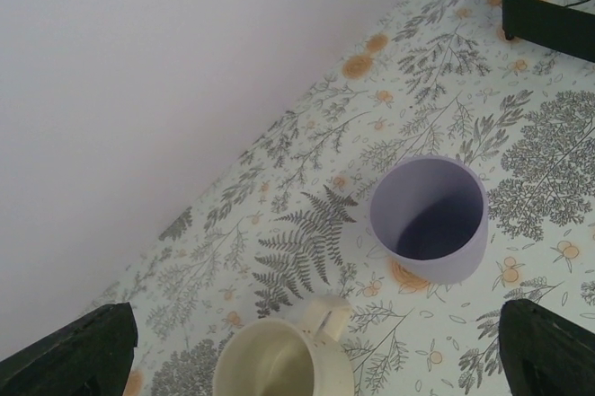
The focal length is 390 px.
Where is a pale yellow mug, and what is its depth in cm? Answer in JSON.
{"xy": [284, 365], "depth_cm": 35.4}
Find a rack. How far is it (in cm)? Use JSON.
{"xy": [590, 31], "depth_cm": 31.5}
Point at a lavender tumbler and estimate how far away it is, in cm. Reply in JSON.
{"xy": [430, 218], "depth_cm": 33.0}
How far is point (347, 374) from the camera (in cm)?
30.4
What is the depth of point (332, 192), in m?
0.423
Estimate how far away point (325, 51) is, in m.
0.496
